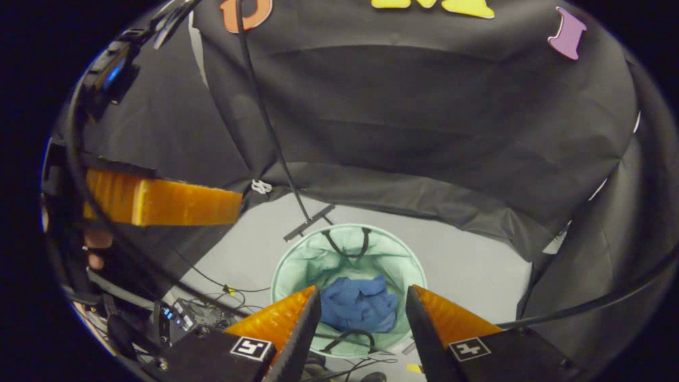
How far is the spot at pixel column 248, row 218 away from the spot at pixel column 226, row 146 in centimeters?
54.2 centimeters or so.
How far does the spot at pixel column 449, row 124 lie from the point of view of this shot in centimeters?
Around 64.4 centimeters.
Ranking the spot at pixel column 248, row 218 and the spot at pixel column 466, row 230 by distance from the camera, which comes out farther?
The spot at pixel column 248, row 218, by depth.
